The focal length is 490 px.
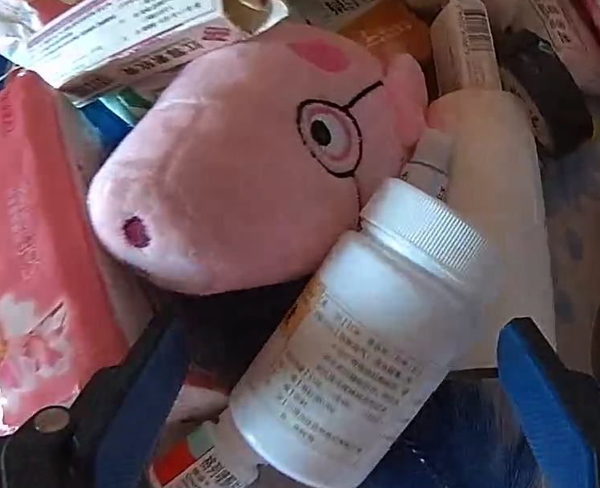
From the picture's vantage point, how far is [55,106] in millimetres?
147

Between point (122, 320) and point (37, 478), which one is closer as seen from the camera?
point (37, 478)

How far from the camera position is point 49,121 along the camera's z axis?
14.2 centimetres

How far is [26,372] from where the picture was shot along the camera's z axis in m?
0.114

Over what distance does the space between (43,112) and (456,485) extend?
17.9 centimetres

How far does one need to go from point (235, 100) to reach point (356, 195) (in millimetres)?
38

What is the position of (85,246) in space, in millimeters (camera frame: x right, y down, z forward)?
(-59, 2, 127)

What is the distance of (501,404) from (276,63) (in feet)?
0.407

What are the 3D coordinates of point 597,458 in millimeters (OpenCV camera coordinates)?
(48, 37, 65)

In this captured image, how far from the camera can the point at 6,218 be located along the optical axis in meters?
0.131

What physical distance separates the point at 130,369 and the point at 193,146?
0.168ft

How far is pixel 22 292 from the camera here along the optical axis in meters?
0.122

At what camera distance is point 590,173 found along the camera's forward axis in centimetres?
16.2

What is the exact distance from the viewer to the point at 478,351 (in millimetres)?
119

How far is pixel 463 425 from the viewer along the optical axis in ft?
0.472

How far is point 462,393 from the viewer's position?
148mm

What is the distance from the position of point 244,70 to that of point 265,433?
0.287 ft

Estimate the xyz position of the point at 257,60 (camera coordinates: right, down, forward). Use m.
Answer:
(-0.011, -0.045, 0.116)

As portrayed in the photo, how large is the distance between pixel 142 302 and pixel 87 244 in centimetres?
2.2
